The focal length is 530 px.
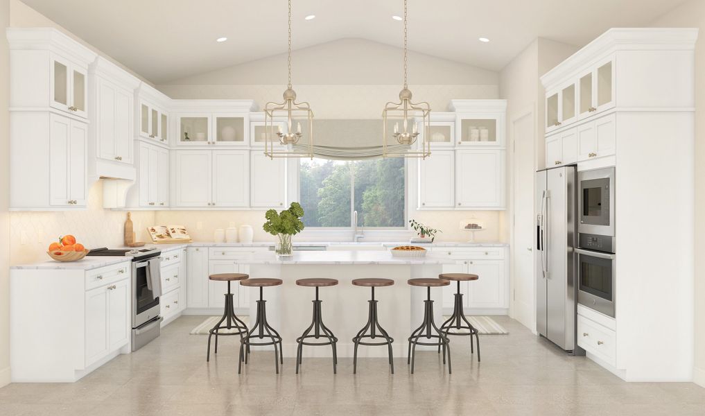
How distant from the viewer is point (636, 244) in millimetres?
4367

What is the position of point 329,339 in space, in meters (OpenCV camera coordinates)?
(-0.21, 1.20, 4.85)

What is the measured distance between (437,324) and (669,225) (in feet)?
7.33

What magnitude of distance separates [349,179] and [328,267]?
3025 mm

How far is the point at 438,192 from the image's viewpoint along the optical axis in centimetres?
741

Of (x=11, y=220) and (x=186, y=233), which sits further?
(x=186, y=233)

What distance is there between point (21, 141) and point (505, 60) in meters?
5.73

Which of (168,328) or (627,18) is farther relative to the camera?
(168,328)

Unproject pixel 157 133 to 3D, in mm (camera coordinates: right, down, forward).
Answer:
(-2485, -951, 6773)

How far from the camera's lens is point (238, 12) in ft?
19.6

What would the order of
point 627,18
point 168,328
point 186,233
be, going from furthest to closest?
point 186,233
point 168,328
point 627,18

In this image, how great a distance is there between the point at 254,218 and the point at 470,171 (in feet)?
10.3

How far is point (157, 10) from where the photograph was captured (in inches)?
212

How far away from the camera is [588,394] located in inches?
159

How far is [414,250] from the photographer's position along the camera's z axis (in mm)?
5055

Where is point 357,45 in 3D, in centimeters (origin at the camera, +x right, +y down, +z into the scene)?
(7, -239, 782)

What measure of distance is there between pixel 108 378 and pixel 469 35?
5460mm

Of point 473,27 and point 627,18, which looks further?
point 473,27

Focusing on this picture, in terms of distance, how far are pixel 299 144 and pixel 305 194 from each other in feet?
2.64

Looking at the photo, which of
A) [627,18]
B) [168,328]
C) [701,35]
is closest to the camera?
[701,35]

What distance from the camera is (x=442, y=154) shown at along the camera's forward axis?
24.3ft

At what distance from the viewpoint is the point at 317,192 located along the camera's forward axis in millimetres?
7988

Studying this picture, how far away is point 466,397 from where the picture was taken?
3.96 metres
